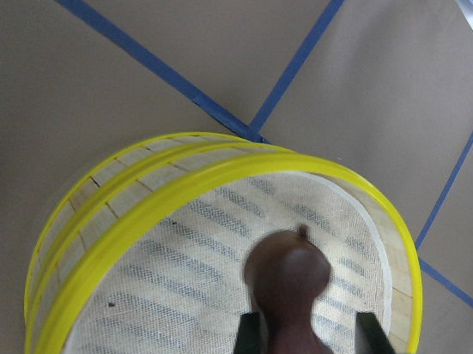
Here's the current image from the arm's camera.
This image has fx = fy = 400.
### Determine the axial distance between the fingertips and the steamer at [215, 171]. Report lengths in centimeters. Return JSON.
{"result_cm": 1.9}

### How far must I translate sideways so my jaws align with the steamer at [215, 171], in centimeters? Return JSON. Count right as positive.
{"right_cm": -3.9}

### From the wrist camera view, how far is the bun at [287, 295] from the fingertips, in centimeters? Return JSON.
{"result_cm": 2.0}

